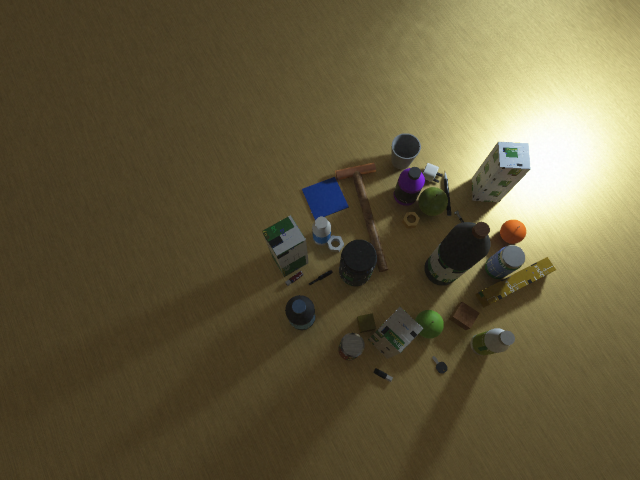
From the look of it, the can at (351,346) is 960 mm from the camera.
The estimated depth of the jar at (505,261) from the camera is 1038 mm.
Of the surface at (635,170) and the surface at (407,449), the camera is farther from the surface at (635,170).
In the depth comparison of the surface at (445,67) and the surface at (307,326), the closer one is the surface at (307,326).
The actual distance between the jar at (505,261) and the can at (351,346) is close to 417 mm.
In this image, the depth of the block at (464,316) is roughly 1074 mm.
The estimated depth of the box at (515,282) from the camera is 1091 mm.
